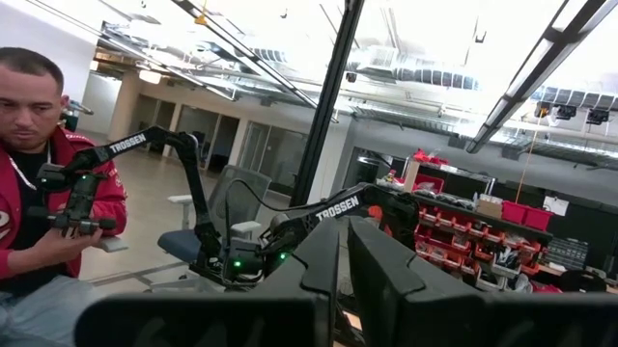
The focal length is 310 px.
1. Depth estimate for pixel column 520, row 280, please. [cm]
191.4 centimetres, roughly.
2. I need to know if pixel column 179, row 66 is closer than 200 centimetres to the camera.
no
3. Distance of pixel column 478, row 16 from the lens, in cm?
Its depth is about 278.5 centimetres.
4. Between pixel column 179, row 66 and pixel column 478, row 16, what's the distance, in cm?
They're about 435.5 centimetres apart.
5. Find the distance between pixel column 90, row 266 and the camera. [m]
Depth: 2.437 metres.
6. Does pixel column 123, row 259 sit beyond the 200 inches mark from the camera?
no
